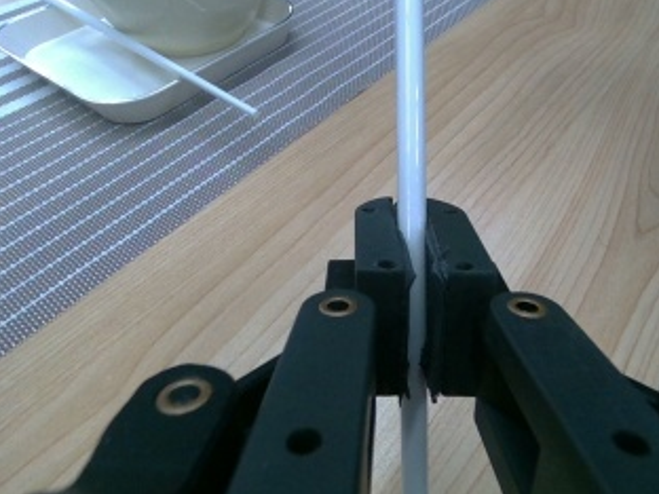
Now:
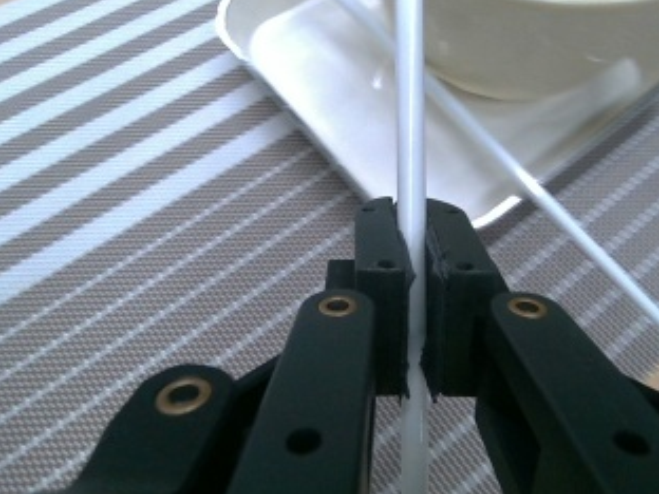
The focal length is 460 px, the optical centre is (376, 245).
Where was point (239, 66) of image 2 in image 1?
[19, 69]
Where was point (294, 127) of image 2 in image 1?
[55, 90]
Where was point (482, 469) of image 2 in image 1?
[159, 217]
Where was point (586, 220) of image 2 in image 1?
[244, 99]
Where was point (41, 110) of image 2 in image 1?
out of view
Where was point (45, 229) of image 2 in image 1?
out of view
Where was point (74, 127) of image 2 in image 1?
out of view
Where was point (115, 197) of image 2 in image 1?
out of view
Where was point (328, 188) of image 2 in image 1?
[74, 114]
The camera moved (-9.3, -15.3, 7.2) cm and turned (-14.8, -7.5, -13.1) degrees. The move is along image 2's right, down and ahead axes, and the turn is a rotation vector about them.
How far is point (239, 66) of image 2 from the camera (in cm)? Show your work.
Match in image 1: (19, 69)
Lens distortion: small
Corrected for the turn = (19, 69) rotated by (14.8, 7.5, 13.1) degrees = (123, -142)
Disparity in y = -142 - 66 = -208 px
Pixels from centre = -142 - 245 = -387 px
Depth = (focal length · move down - pixels from centre · move ahead) / disparity = (460 · (-15.3) - (-387) · 7.2) / (-208) = (-7038 - (-2786.4)) / (-208) = -4251.6 / (-208) = 20.4 cm
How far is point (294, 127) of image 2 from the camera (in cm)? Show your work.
Match in image 1: (55, 90)
Lens distortion: small
Corrected for the turn = (55, 90) rotated by (14.8, 7.5, 13.1) degrees = (157, -110)
Disparity in y = -110 - 127 = -237 px
Pixels from centre = -110 - 245 = -355 px
Depth = (focal length · move down - pixels from centre · move ahead) / disparity = (460 · (-15.3) - (-355) · 7.2) / (-237) = (-7038 - (-2556)) / (-237) = -4482 / (-237) = 18.9 cm
